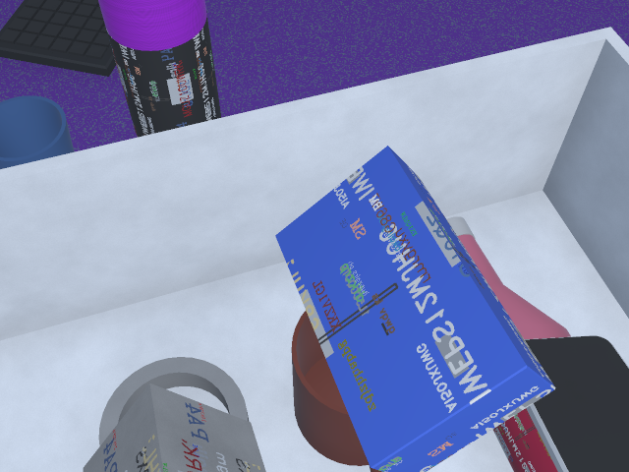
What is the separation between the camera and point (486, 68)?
0.484 meters

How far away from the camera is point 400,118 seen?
1.627ft

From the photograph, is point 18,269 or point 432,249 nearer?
point 432,249

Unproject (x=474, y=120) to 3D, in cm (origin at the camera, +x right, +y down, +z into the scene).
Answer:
(11.7, -8.4, 52.5)

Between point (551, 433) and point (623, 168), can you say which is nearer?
point (551, 433)

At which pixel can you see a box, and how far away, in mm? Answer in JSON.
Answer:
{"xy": [406, 320], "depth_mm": 377}

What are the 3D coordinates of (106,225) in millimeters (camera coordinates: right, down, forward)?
(-140, -7, 484)

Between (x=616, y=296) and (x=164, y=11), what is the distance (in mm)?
406

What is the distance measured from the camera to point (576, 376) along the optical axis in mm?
435

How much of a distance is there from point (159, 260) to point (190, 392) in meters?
0.100

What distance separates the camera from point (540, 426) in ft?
1.321

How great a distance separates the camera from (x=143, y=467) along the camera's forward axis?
1.201 feet

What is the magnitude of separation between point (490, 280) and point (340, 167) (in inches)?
5.35

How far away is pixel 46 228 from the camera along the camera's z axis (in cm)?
46.7

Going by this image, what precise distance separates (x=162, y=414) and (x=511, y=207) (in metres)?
0.367

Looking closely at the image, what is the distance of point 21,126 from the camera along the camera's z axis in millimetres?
567

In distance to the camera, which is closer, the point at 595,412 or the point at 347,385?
the point at 347,385

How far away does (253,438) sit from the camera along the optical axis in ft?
1.408
